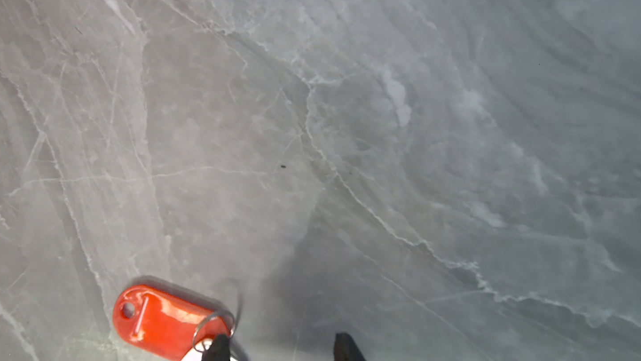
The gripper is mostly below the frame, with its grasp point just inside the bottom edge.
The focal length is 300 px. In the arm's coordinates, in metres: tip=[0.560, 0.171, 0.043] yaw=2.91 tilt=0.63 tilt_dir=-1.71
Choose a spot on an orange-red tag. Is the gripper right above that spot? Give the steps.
Orange-red tag: pixel (155, 319)
Where the gripper would land: (283, 322)
Offset right in the image ~ -0.052 m
Offset up in the image ~ 0.001 m
Image right, in the arm's axes = (cos(yaw), sin(yaw)) = (cos(2.91), sin(2.91)) = (-0.973, 0.230)
Image up, in the arm's axes = (-sin(yaw), cos(yaw)) = (-0.230, -0.973)
Move = offset right * image right + offset up * image up = -0.052 * (-0.973, 0.230) + 0.001 * (-0.230, -0.973) = (0.050, -0.013) m
Goal = tip + move = (0.560, 0.171) + (0.050, -0.013) = (0.610, 0.158) m
Length of the move = sqrt(0.050**2 + (-0.013)**2) = 0.052 m
Lined up (within 0.02 m)? 0.052 >= 0.02, so no
